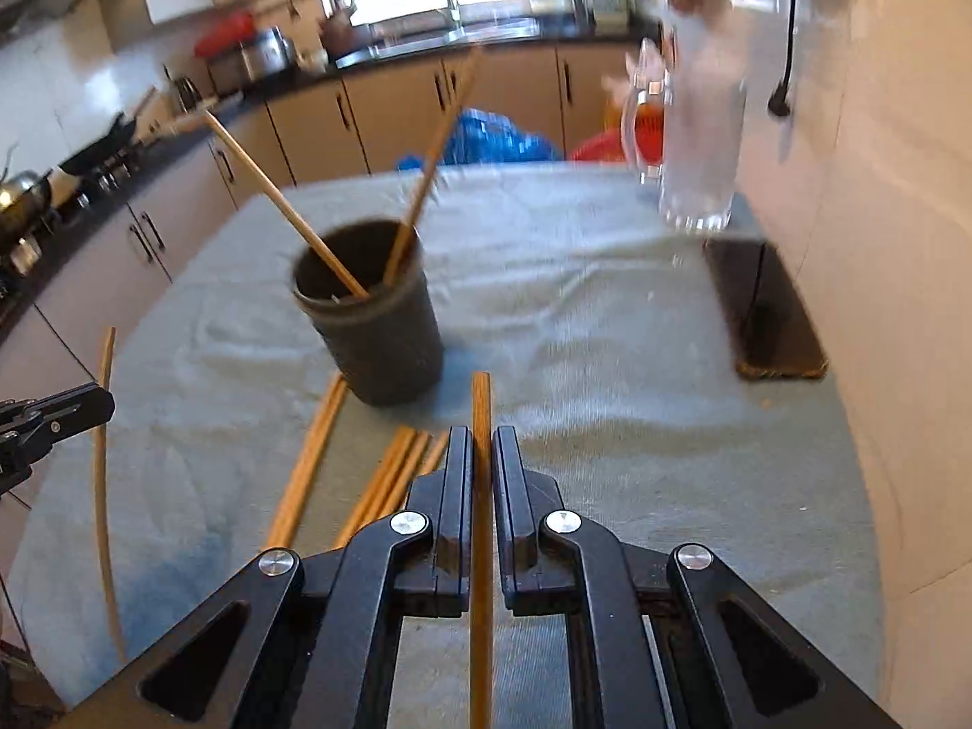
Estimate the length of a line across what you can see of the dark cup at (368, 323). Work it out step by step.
Physical size ≈ 12.3 cm
Edge pixels: (348, 225), (386, 405)
Size in pixels = sqrt((386 - 348)^2 + (405 - 225)^2) = 184 px
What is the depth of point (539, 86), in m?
1.204
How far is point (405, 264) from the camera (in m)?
0.250
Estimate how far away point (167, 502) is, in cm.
23.9
